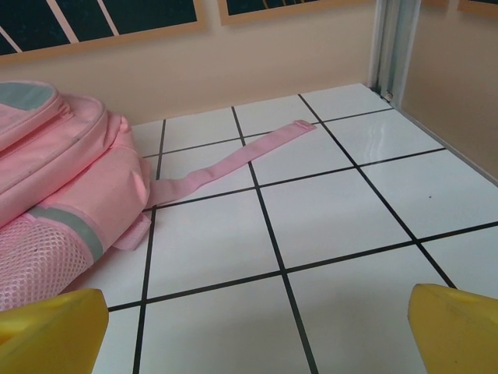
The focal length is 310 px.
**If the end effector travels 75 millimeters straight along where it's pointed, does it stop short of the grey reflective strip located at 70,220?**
yes

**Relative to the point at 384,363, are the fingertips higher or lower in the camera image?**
higher

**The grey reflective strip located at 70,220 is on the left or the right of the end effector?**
left

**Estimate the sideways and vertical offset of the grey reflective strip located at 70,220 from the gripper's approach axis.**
120 millimeters to the left / 35 millimeters down

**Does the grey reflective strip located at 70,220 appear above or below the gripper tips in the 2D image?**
above

